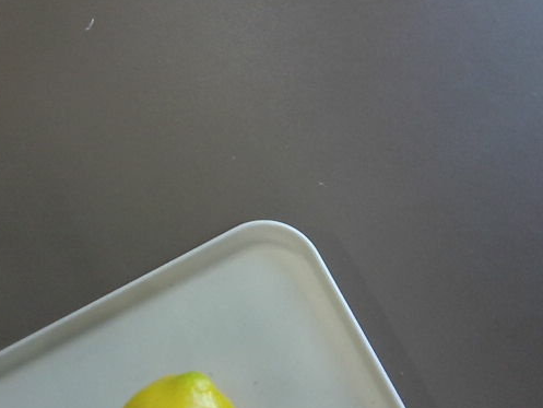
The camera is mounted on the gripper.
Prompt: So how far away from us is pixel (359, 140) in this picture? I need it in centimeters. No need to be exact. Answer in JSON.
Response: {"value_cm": 31}

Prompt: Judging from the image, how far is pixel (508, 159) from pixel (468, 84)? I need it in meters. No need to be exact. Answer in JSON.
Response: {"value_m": 0.05}

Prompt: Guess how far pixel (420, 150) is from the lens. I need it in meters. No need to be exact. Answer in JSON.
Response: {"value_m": 0.31}

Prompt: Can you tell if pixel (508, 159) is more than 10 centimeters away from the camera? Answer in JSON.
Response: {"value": true}

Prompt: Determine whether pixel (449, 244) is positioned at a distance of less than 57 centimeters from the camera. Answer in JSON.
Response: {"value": true}

